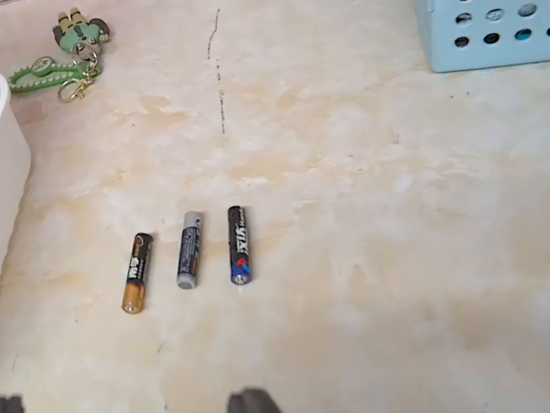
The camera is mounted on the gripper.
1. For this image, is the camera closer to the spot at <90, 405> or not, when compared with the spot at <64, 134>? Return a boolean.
true
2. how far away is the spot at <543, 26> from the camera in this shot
33.6cm
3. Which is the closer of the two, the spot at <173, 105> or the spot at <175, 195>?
the spot at <175, 195>
